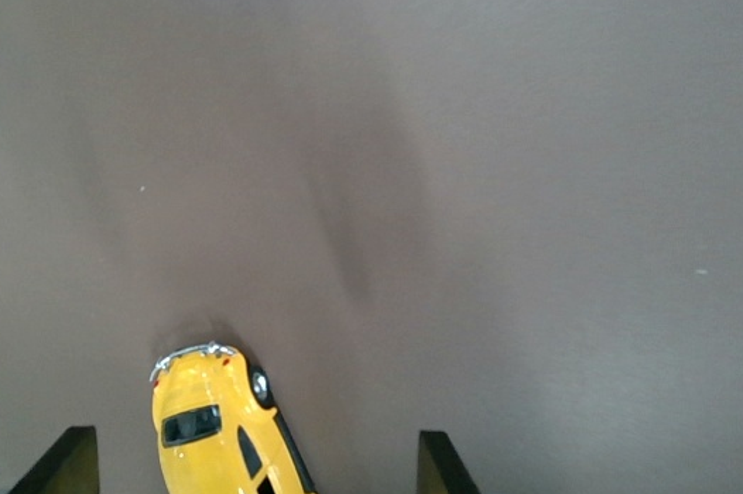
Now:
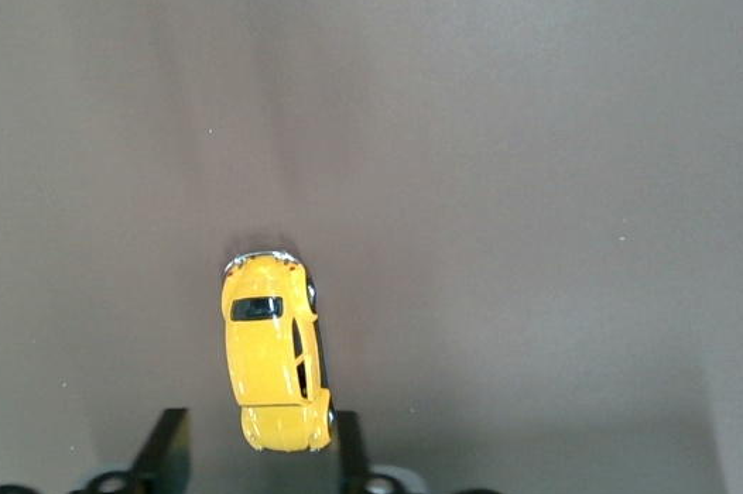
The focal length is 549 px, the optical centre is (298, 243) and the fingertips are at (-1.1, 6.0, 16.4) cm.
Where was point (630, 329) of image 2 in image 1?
[722, 388]
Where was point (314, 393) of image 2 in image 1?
out of view
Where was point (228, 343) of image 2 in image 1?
[166, 477]
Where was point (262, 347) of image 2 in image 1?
[210, 473]
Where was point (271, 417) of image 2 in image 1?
out of view
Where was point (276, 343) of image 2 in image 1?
[223, 466]
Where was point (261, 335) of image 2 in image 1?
[206, 458]
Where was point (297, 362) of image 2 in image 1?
[256, 482]
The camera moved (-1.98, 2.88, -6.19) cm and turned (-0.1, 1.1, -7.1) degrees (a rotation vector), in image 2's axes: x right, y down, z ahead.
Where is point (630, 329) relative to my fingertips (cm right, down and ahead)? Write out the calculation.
Same point in image 1: (722, 388)
Lens distortion: small
Corrected for the turn = (722, 388) rotated by (0.1, -1.1, 7.1) degrees = (685, 435)
Shift in y = 435 − 329 = 106 px
Pixels from centre = 435 − 243 = 192 px
Depth = (focal length × move down − pixels from centre × move ahead) / shift = (549 × 2.88 − 192 × (-6.19)) / 106 = (1581.12 − (-1188.48)) / 106 = 2769.6 / 106 = 26.1 cm
Right of the camera ≈ 16.0 cm
Down from the camera ≈ 4.1 cm
Offset = (right, down, depth) − fingertips = (16.0, 4.1, 26.1) − (-1.1, 6.0, 16.4) = (17.1, -1.9, 9.7) cm
Would closing now pinch that exact spot? no
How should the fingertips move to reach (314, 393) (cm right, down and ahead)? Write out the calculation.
Same point in image 1: out of view, so can't triangulate
Estimated depth ≈ 27.0 cm
Right of the camera = (x − centre x) × depth / focal length = (314 − 298) × 27.0 / 549 = 0.8 cm
Down from the camera = (y − centre y) × depth / focal length = (393 − 243) × 27.0 / 549 = 7.4 cm
Offset = (right, down, depth) − fingertips = (0.8, 7.4, 27.0) − (-1.1, 6.0, 16.4) = (1.9, 1.4, 10.6) cm
Would closing now pinch that exact spot? no
